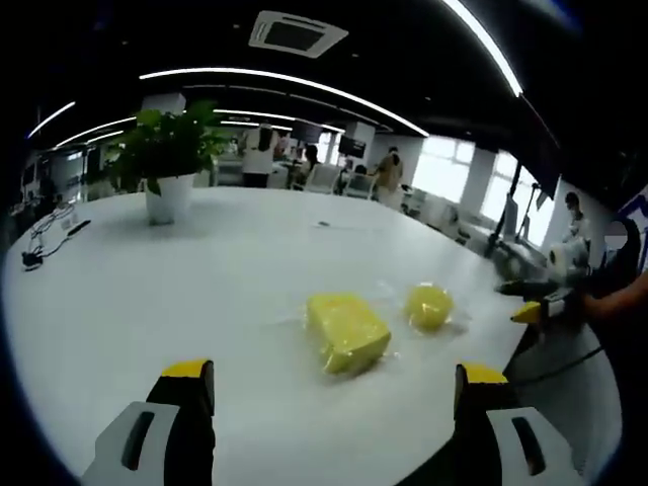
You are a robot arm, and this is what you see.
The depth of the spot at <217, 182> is 9 feet.
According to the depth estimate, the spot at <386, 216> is 3 feet from the camera.
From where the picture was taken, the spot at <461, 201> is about 13 feet away.
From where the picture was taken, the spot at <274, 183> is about 10 feet away.
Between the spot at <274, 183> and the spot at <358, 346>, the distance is 10 feet.
